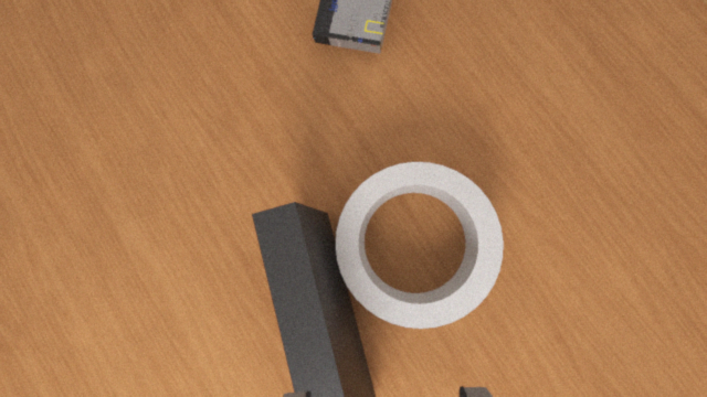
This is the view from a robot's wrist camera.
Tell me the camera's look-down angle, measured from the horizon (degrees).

82 deg.

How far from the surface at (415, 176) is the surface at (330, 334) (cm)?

11 cm.

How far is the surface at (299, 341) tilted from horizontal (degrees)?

0 deg.

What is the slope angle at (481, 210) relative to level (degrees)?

0 deg.

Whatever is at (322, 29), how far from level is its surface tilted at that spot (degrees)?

1 deg.

